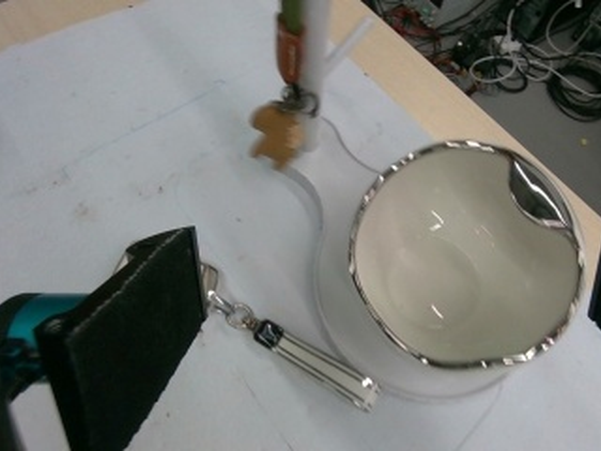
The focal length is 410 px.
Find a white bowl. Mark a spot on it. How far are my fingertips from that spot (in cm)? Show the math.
Where the fingertips would meet: at (384, 256), depth ≈ 11.2 cm
White bowl: at (468, 254), depth ≈ 28.6 cm
Forward = object depth − fingertip depth = 28.6 − 11.2 = 17.4 cm
Right of the fingertips ≈ 7.3 cm
Down from the fingertips ≈ 1.2 cm
Total distance = √(forward² + right² + down²) = √(17.4² + 7.3² + 1.2²) = 18.9 cm
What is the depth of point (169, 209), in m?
0.30
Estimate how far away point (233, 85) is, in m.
0.36
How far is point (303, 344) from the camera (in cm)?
26.6
